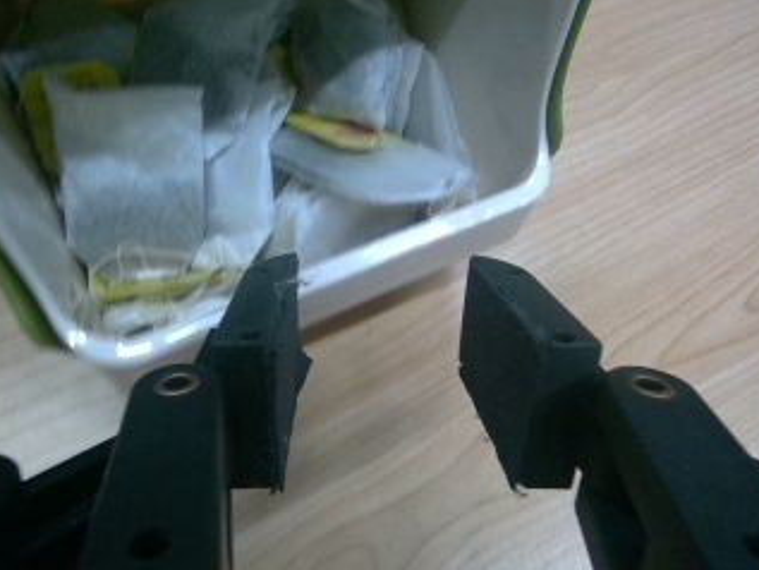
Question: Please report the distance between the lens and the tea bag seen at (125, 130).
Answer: 14.2 cm.

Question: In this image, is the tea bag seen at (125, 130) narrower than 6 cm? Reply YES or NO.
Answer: YES.

